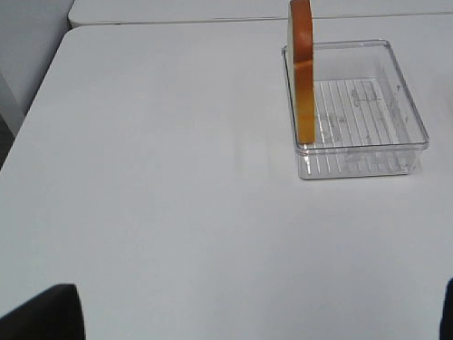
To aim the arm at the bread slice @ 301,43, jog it 2 in right and 2 in up.
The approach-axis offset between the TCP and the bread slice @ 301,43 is 14 in.
